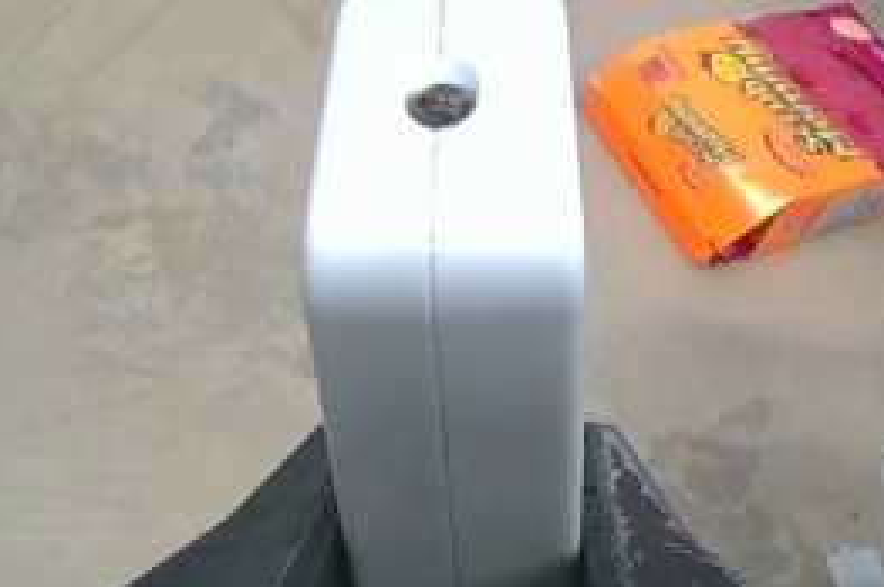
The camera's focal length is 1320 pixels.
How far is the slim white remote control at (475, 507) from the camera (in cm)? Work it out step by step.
Actual size ≈ 1.9 cm
Opposite edges: (339, 507), (578, 507)
Apparent size = 578 - 339 = 239 px
Depth = focal length * actual size / apparent size = 1320 * 1.9 / 239 = 10.5 cm
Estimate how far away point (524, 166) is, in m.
0.09
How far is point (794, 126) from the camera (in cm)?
59.6
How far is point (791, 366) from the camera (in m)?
0.56
